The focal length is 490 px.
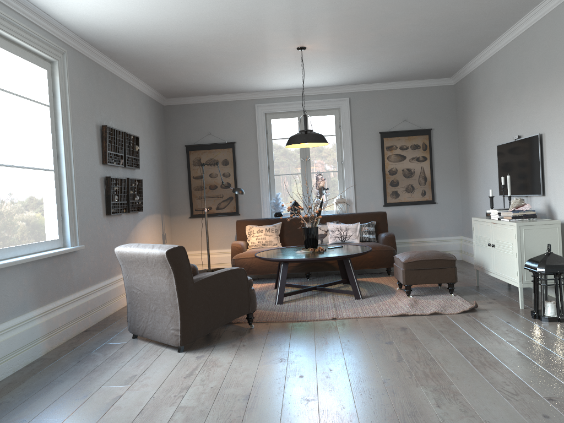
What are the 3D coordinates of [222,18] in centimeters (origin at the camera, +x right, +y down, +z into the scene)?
(-53, -170, 438)

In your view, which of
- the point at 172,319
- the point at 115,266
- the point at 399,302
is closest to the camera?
the point at 172,319

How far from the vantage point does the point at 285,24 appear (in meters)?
4.63

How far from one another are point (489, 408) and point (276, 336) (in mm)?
1834

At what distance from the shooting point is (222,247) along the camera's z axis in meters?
7.61

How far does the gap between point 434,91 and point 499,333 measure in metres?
4.70

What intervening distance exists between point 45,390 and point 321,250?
3.01 meters

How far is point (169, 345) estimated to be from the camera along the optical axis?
12.1 ft

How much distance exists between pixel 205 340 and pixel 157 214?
343 cm

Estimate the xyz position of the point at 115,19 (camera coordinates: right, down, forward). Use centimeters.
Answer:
(-145, -164, 424)

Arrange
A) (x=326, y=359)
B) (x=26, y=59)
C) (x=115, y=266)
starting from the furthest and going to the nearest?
(x=115, y=266) > (x=26, y=59) > (x=326, y=359)

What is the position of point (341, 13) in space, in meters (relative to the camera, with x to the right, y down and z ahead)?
(0.54, -1.77, 4.44)

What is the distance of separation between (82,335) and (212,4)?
3.06 meters

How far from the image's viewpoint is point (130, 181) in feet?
19.0

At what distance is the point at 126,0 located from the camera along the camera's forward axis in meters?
3.87

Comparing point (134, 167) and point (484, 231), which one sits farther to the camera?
point (134, 167)

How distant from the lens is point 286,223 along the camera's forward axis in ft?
22.7

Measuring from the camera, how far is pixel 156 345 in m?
3.86

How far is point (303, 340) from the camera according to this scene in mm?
3733

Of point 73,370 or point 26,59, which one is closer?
point 73,370

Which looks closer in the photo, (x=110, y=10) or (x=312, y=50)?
(x=110, y=10)

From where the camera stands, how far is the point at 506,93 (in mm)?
5525

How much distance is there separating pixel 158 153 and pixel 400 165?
363 cm
